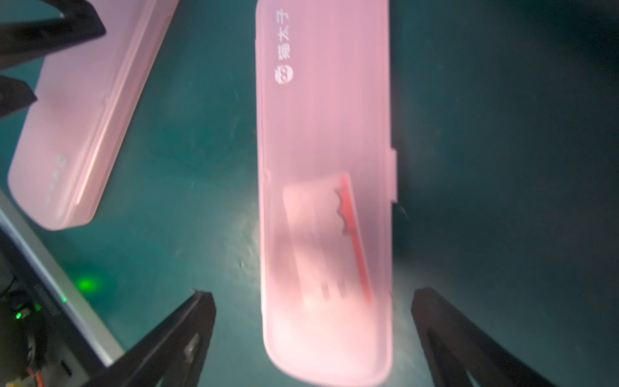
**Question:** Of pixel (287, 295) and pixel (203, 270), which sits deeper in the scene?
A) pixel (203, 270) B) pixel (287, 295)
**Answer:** A

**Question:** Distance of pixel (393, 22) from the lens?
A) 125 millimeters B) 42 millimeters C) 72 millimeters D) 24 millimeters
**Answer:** A

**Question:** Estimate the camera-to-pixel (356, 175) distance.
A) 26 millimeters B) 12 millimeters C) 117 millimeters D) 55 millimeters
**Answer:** C

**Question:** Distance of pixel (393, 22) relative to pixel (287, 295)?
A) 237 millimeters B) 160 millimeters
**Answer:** B

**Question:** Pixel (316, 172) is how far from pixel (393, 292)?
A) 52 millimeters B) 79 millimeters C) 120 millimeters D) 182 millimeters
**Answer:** B

